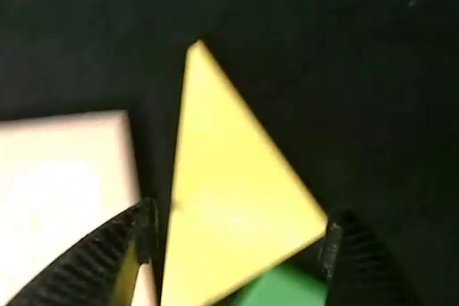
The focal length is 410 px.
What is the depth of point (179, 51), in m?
0.117
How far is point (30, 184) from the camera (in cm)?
13.7
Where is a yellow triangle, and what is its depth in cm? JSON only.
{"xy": [243, 214], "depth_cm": 13.5}
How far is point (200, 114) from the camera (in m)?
0.124
